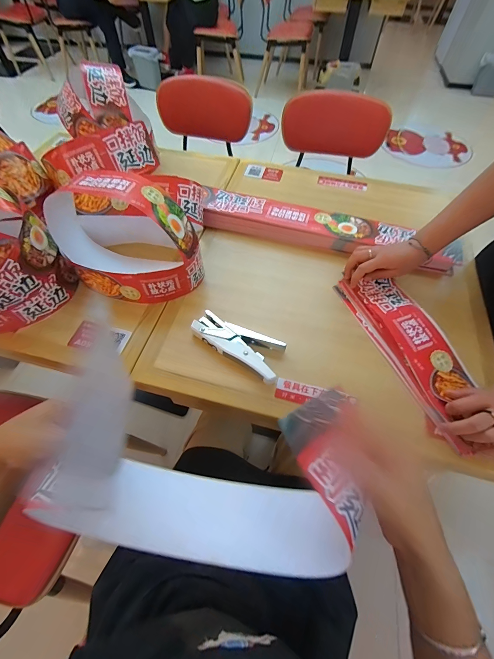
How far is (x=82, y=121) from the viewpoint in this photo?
64.0cm

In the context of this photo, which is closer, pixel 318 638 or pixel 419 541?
pixel 419 541

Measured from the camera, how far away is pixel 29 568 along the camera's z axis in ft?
1.745

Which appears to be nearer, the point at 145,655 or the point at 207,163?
the point at 145,655

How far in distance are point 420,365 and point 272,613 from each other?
0.408 meters

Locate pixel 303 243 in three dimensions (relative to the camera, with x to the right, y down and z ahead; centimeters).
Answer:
(12.0, -18.3, 60.4)

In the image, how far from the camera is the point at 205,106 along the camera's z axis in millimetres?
1061

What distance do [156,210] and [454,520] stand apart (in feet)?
6.123

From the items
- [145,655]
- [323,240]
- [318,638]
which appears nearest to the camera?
[145,655]

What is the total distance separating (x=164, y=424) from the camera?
1125mm

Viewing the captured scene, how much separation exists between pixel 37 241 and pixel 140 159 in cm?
24.6

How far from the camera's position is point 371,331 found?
51.2cm

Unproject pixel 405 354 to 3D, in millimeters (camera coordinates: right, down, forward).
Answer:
(263, 42, 472)

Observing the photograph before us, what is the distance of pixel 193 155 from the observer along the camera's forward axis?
83.9 centimetres

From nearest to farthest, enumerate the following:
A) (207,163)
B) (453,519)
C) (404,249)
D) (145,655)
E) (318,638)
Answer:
(145,655) < (318,638) < (404,249) < (207,163) < (453,519)

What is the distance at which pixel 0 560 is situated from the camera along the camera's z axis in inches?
19.61

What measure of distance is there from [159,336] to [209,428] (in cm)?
27.1

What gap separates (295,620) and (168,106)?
146.1 cm

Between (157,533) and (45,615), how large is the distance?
57.9cm

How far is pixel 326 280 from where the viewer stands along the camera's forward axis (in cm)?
57.3

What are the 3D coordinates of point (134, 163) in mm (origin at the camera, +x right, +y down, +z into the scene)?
(-216, -318, 545)

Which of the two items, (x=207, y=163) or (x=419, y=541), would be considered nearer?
(x=419, y=541)

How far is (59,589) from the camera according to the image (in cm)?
62.8
